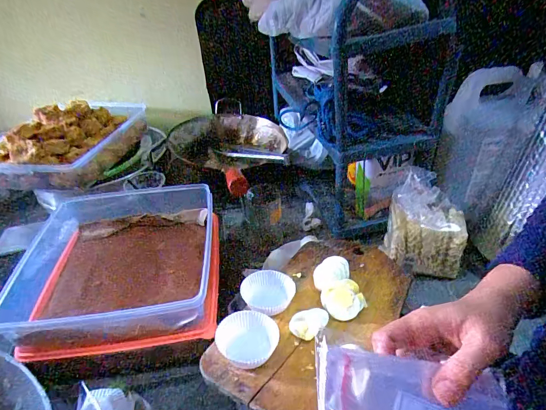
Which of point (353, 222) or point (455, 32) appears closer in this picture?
point (455, 32)

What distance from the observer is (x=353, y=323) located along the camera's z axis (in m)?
0.428

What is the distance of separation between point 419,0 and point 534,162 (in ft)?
1.008

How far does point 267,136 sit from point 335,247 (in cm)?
50.4

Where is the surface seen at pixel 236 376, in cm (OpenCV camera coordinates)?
(-3.9, 18.1, 36.7)

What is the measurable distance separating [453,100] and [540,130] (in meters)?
0.152

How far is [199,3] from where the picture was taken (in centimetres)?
59.0

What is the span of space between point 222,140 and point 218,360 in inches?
26.30

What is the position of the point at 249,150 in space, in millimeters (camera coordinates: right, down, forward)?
(-67, -152, 978)

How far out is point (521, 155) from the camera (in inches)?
22.76

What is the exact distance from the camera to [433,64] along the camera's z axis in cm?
59.6

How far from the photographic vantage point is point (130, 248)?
2.146 ft

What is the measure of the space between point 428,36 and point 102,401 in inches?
28.45

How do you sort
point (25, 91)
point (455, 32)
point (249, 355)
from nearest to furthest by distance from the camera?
point (249, 355), point (455, 32), point (25, 91)

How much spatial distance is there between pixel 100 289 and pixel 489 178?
0.734 metres

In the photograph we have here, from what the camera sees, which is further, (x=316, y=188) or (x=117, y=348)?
(x=316, y=188)

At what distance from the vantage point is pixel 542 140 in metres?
0.534

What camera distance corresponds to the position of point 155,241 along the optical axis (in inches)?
26.11

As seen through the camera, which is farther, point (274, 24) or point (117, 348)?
point (274, 24)

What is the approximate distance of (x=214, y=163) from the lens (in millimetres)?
856

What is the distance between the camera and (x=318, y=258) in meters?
0.551

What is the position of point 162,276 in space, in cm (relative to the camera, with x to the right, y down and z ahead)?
(-19.1, 12.4, 60.6)

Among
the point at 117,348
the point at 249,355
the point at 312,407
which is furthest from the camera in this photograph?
the point at 117,348
